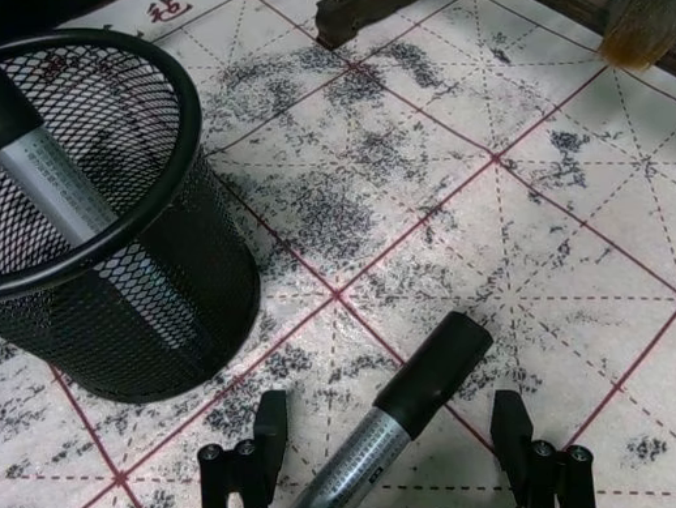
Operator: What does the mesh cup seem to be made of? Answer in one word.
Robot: Metal
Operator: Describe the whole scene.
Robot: A round black mesh holder stands on a pale sheet printed with red grid lines and covered in dark speckles. A silver item with a black cap lies between two dark gripper fingers, and a similar one stands in the holder. Part of a bristled brush shows at the top right.
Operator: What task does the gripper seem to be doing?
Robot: Picking up a marker
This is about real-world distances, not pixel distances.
Operator: How much distance lies between the spot at pixel (x=345, y=30) and the spot at pixel (x=402, y=120), point to point?
Robot: 7.0 cm.
Operator: how far is the spot at pixel (x=320, y=131) from the marker seen at (x=437, y=357) in real life
Robot: 13.2 cm.
Operator: Compared with the spot at pixel (x=345, y=30), is the spot at pixel (x=667, y=67) closer to the camera? Answer yes or no.
Robot: Yes.
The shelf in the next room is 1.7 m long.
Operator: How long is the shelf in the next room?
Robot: 1.7 m
Operator: What depth does the camera see the marker seen at (x=437, y=357) at?
Robot: 17.5 cm.
